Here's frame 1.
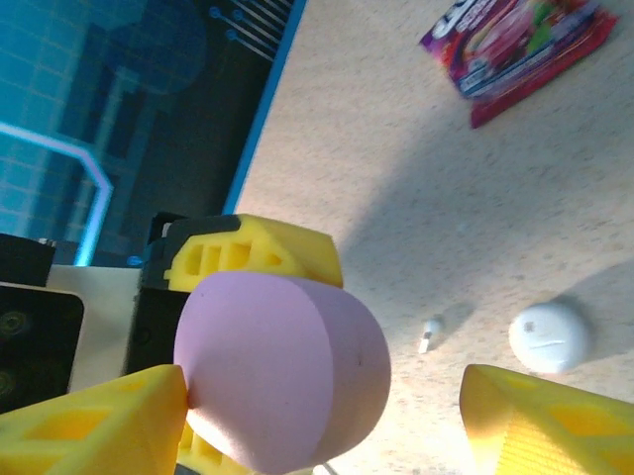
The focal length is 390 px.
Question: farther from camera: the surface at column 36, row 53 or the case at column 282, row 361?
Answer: The surface at column 36, row 53

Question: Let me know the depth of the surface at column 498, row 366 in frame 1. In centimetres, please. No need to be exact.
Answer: 31 cm

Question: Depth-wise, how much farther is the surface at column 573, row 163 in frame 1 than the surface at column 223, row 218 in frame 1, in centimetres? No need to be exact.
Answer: 18 cm

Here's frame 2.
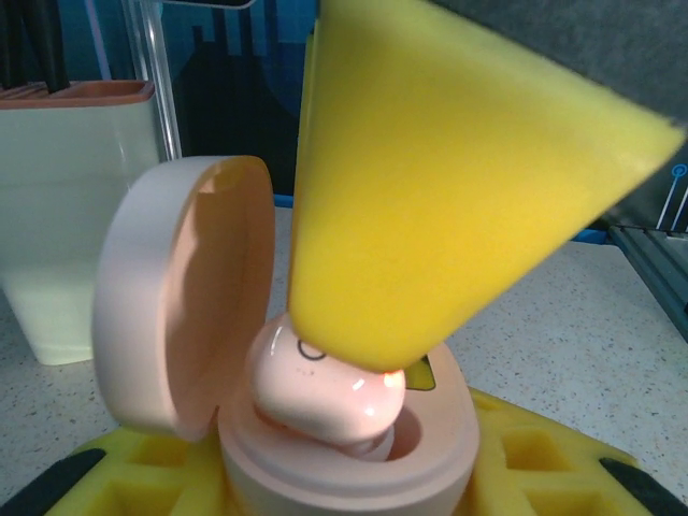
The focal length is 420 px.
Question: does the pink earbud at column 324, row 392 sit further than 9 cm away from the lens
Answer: No

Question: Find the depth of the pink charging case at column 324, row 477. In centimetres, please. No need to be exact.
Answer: 5 cm

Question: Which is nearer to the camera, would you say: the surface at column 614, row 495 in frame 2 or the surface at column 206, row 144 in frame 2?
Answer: The surface at column 614, row 495 in frame 2

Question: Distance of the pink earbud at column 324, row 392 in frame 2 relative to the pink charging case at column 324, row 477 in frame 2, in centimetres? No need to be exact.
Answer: 1 cm

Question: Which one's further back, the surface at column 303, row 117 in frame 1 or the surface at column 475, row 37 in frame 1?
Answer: The surface at column 303, row 117 in frame 1

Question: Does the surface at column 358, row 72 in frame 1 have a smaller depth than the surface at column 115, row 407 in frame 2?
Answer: No

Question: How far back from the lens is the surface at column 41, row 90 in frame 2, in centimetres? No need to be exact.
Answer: 29 cm

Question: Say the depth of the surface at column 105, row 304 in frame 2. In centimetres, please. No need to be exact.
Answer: 4 cm

